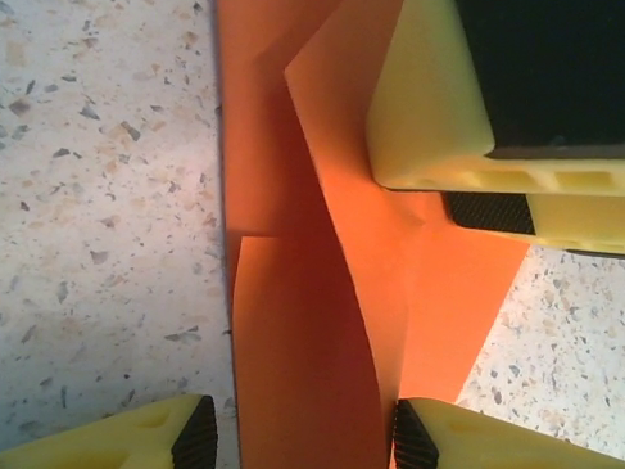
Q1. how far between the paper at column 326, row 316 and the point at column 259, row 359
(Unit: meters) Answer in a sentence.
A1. The distance from the paper at column 326, row 316 to the point at column 259, row 359 is 0.018m.

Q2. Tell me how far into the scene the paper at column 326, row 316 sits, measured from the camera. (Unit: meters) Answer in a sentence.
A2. From where the picture was taken, the paper at column 326, row 316 is about 0.111m away.

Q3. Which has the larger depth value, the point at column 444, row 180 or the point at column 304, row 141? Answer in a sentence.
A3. Checking the point at column 444, row 180 against the point at column 304, row 141, the farther from the camera turns out to be the point at column 304, row 141.

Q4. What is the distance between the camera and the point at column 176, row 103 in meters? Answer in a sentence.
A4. In camera coordinates, the point at column 176, row 103 has a depth of 0.110m.

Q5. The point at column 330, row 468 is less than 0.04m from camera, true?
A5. no

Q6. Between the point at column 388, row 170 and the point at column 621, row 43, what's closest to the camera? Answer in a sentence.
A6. Of the point at column 388, row 170 and the point at column 621, row 43, nearest the camera position is the point at column 621, row 43.

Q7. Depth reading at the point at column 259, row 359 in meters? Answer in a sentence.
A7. The point at column 259, row 359 lies at roughly 0.104m from the camera.

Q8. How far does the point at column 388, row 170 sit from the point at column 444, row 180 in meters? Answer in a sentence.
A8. The direct distance between the point at column 444, row 180 and the point at column 388, row 170 works out to 0.013m.

